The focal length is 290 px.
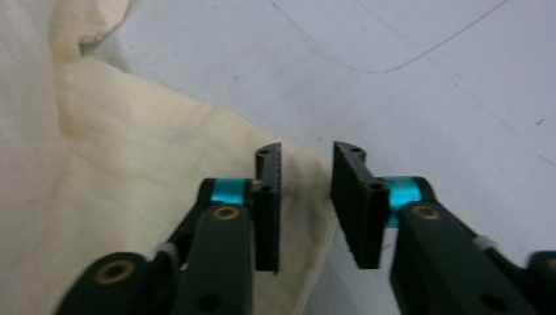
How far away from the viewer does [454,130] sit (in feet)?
0.39

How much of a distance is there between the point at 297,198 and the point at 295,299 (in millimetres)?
32

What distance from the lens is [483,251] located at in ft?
0.18

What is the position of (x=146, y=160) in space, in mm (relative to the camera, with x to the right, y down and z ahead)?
(-48, 1, 103)

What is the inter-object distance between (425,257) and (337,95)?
0.09 metres

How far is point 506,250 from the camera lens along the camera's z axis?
0.10m

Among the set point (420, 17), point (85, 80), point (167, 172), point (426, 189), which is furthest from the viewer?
point (420, 17)

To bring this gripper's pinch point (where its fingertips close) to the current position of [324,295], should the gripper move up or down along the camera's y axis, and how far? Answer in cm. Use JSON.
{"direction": "down", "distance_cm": 4.1}

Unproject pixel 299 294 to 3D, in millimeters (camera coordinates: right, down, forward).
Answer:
(7, 46, 95)

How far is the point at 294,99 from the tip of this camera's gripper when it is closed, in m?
0.04

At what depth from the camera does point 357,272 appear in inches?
3.94

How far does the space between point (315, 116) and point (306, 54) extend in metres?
0.04

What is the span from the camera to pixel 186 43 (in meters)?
0.15

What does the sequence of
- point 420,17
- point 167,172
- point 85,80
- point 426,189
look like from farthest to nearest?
point 420,17, point 85,80, point 167,172, point 426,189

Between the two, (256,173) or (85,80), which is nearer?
(256,173)

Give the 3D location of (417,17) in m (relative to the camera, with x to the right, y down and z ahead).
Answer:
(0.072, -0.072, 0.146)

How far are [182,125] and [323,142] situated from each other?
0.187 feet

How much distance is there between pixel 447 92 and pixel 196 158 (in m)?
0.11

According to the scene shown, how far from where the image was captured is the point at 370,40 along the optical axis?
0.463ft

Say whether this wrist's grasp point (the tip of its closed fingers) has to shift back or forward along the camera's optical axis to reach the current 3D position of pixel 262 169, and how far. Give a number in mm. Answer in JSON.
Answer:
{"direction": "back", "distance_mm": 33}

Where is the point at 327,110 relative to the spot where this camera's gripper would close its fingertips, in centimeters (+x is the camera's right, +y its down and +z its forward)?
(1.3, -2.7, 1.4)

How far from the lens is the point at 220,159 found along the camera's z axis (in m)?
0.10

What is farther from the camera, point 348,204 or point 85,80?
point 85,80

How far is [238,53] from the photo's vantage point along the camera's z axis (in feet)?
0.47

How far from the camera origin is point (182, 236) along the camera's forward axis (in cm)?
6.5

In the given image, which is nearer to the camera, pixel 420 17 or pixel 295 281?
pixel 295 281

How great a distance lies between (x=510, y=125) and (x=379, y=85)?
56 millimetres
